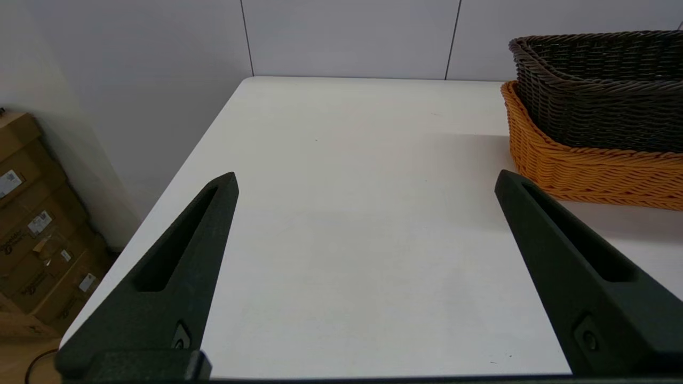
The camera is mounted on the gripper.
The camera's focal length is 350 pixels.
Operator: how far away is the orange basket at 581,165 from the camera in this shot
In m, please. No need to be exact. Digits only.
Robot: 0.37
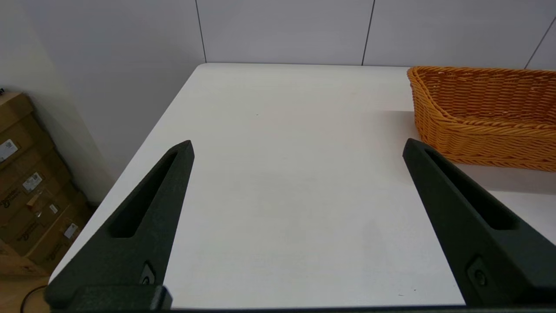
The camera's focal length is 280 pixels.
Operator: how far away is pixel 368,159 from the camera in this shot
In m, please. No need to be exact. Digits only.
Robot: 0.44
